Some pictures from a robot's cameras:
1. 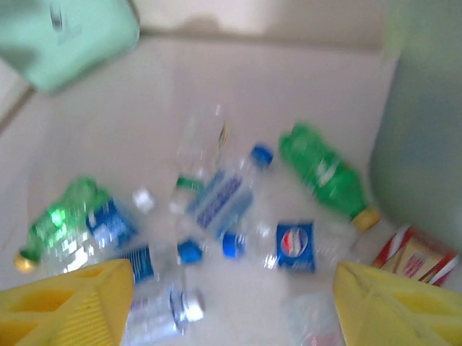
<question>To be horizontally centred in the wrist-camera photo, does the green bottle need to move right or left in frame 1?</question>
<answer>left</answer>
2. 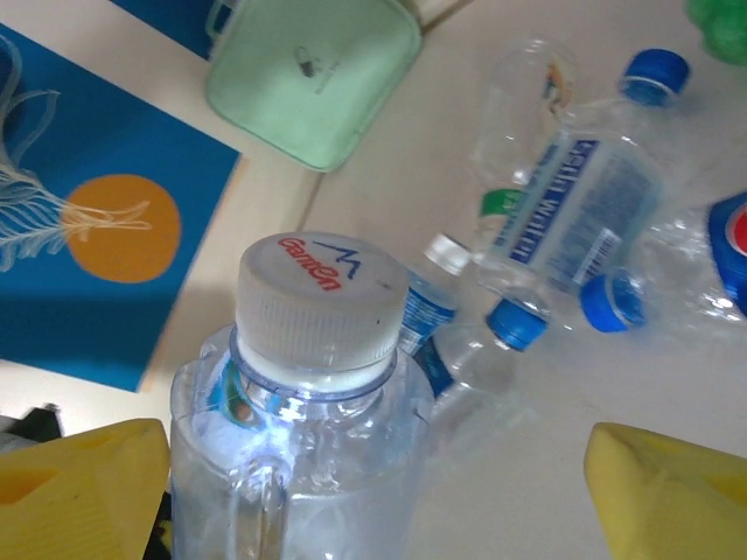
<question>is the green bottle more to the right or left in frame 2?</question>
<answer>right</answer>
